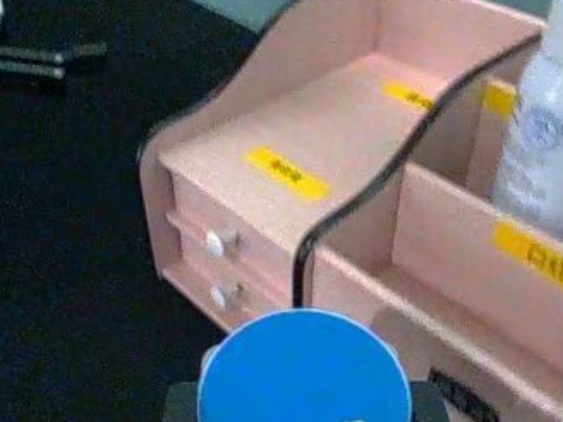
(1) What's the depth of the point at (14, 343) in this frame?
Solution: roughly 0.358 meters
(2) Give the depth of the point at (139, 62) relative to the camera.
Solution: roughly 0.607 meters
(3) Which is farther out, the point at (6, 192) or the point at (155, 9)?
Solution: the point at (155, 9)
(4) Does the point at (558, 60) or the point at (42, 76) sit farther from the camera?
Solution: the point at (42, 76)
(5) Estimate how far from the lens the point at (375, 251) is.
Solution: roughly 0.319 meters
